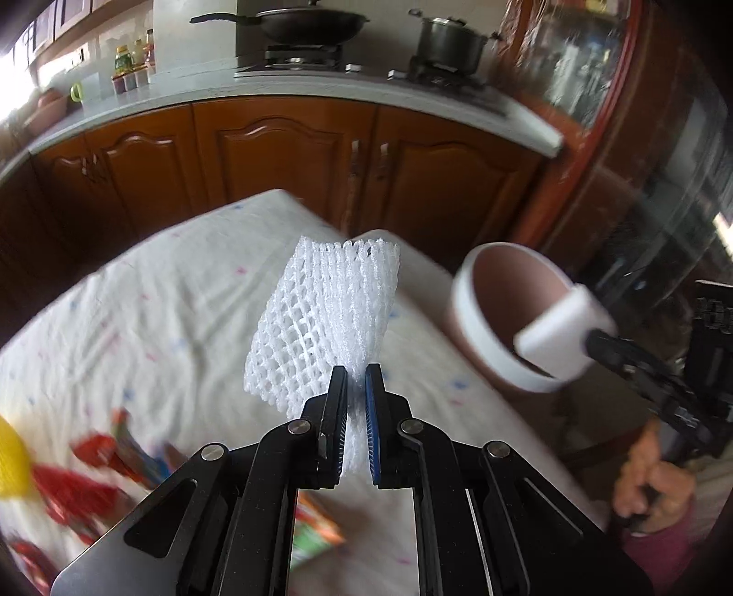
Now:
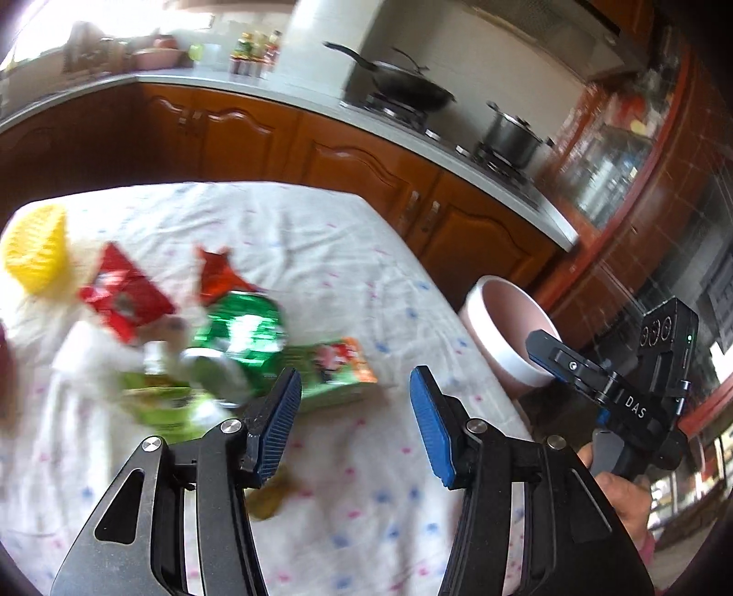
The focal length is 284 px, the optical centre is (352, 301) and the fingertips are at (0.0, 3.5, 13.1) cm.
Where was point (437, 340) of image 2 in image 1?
[422, 400]
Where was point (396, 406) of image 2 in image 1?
[383, 523]
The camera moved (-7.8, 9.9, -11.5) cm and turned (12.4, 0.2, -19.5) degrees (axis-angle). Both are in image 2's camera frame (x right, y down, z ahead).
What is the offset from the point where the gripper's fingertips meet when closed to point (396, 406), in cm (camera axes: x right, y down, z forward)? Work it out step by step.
Same point in image 1: (383, 523)
Lens distortion: too large to triangulate
Estimated depth ≈ 23.7 cm
Right of the camera ≈ 3.8 cm
Down from the camera ≈ 9.3 cm
From the fingertips = (right, down, depth) - fingertips = (3.8, 9.3, 23.7) - (0.0, 3.5, 13.1) = (3.8, 5.8, 10.6) cm
If I closed now, would that point be between the fingertips? no
